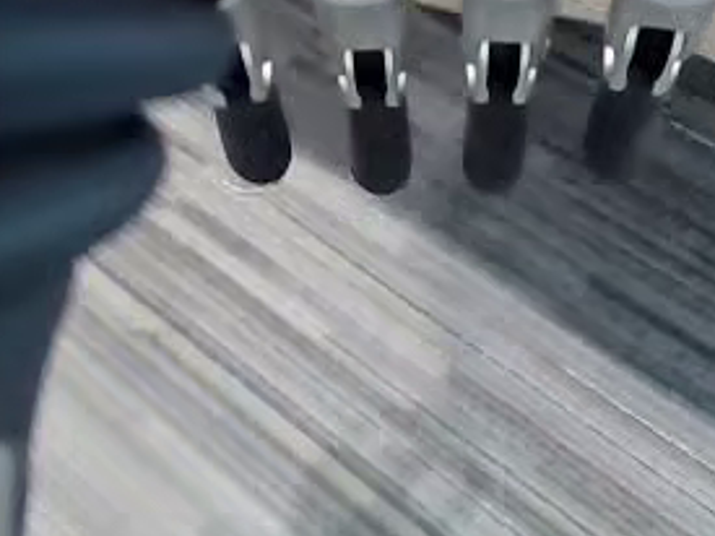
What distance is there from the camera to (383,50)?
0.187 meters

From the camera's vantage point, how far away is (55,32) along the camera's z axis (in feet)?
0.310

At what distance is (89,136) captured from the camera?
107mm

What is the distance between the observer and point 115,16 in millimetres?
98

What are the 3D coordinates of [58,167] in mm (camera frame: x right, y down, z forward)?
(-35, -11, 106)

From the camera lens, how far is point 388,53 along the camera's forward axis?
18.9 cm

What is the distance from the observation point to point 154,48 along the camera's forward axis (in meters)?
0.102

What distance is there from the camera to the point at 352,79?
0.673ft

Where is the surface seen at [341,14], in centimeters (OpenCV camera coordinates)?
(-0.2, -5.1, 17.6)

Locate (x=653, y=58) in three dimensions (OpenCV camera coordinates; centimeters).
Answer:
(5.4, -3.8, 14.6)

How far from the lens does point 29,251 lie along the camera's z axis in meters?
0.107

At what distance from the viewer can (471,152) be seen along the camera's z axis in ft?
0.590
